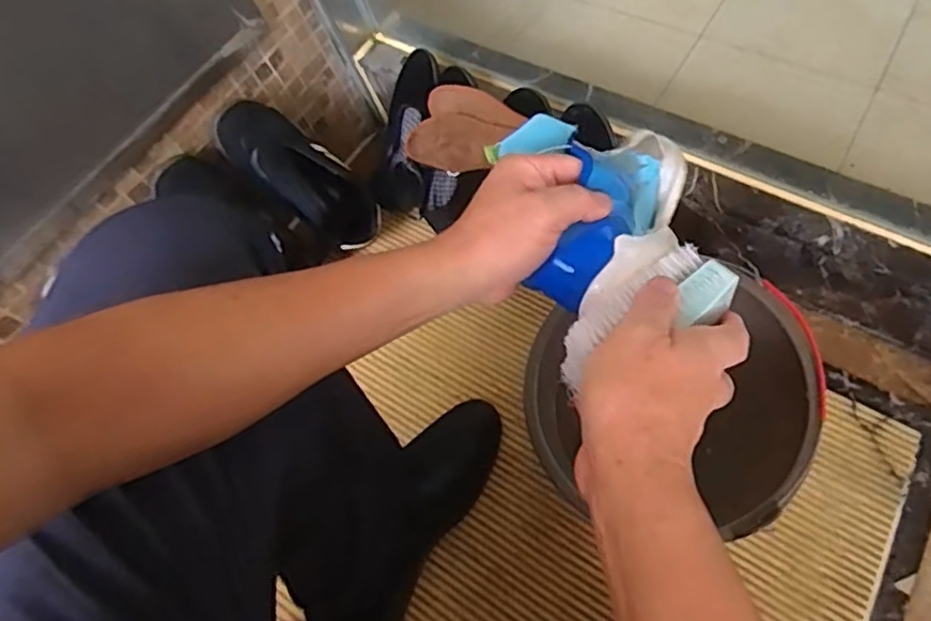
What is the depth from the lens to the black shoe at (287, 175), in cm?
88.8
